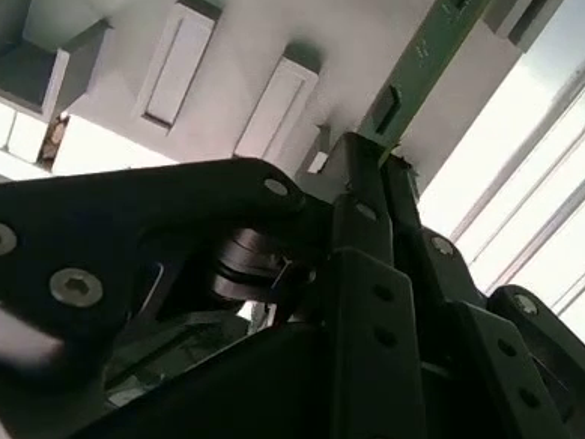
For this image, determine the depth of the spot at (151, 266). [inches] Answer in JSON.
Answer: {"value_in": 3.7}
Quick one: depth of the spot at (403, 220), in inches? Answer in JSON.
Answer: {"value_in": 5.2}
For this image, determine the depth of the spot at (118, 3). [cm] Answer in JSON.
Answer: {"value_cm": 24.8}
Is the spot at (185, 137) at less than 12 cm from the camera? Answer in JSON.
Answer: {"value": false}
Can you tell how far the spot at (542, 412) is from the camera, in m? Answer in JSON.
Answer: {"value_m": 0.080}
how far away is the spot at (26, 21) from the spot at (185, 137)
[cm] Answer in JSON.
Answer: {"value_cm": 8.2}
